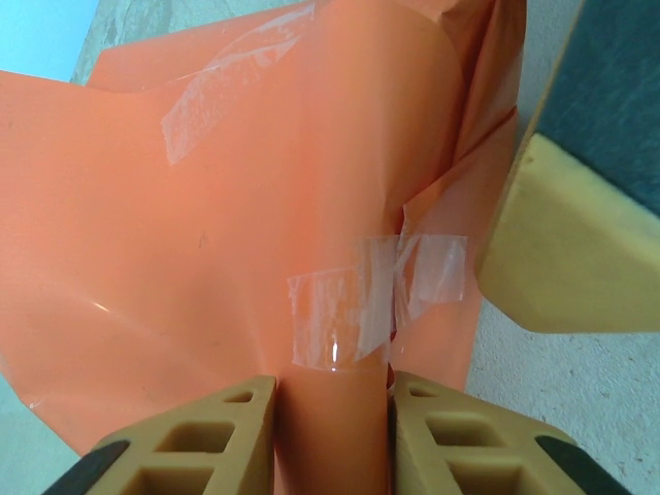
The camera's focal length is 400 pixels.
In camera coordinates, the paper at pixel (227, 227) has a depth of 106 mm.
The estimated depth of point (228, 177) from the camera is 108 mm.
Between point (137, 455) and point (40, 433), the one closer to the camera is point (137, 455).
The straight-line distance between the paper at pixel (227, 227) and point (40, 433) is 287 mm.
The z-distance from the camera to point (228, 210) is 107 mm.
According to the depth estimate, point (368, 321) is 70 mm from the camera.
